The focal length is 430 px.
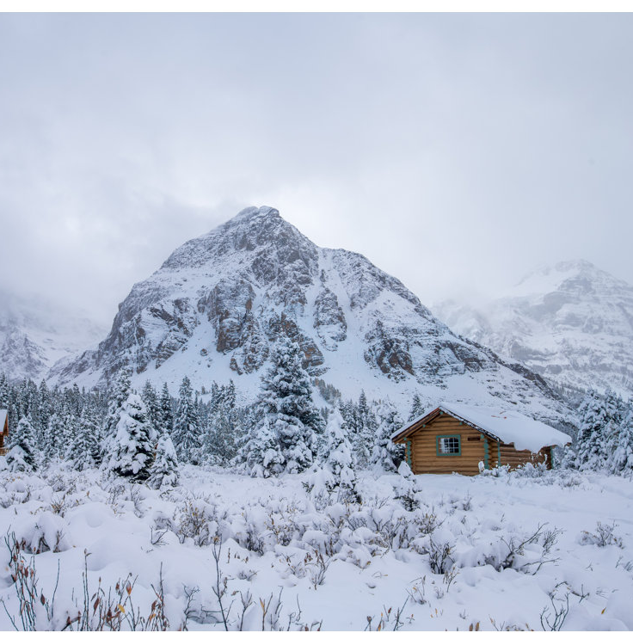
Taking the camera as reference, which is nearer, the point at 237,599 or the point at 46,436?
the point at 237,599

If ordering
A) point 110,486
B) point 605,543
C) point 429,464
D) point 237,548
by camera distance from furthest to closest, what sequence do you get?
point 429,464, point 110,486, point 605,543, point 237,548

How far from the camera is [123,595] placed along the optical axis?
329cm

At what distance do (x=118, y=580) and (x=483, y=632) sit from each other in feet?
10.1

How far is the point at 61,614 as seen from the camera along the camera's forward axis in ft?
9.86

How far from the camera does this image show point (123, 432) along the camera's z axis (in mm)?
14543

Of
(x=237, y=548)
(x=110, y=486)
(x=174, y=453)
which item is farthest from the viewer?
(x=174, y=453)

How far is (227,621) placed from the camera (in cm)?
338

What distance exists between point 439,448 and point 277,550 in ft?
67.1

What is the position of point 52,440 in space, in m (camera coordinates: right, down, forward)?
(-30.17, 14.40, 46.35)

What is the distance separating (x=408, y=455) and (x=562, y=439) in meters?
8.75

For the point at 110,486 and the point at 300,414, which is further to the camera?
the point at 300,414

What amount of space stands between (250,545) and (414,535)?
254 cm

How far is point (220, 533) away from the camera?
5.31m

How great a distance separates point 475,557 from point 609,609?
1.38 m

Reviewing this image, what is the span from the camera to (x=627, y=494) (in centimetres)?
1246

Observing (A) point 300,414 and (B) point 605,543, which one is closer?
(B) point 605,543

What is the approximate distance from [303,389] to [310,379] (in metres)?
0.81

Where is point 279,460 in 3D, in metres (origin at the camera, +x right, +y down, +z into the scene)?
(-1.92, 7.40, 21.87)

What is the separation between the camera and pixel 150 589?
3.50 metres

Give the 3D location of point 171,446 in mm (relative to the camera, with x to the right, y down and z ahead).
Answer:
(-6134, 5558, 17636)

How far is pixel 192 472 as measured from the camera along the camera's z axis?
2285 cm

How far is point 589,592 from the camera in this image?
15.7 ft
